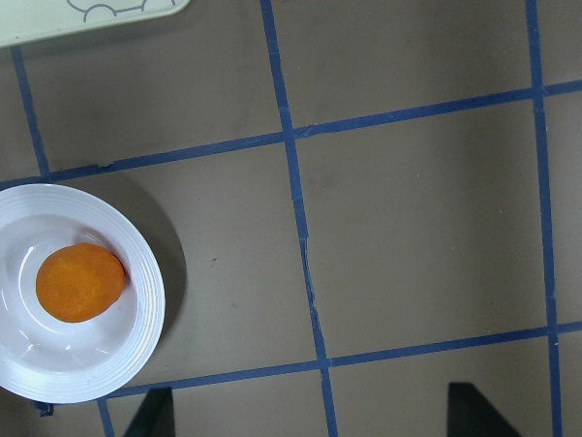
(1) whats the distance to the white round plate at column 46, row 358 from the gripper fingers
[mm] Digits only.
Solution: 402
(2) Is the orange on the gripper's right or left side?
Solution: left
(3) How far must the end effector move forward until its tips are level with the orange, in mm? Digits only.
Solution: 236
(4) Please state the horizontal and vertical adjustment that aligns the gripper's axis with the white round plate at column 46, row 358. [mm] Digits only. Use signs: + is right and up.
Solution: -249, -101
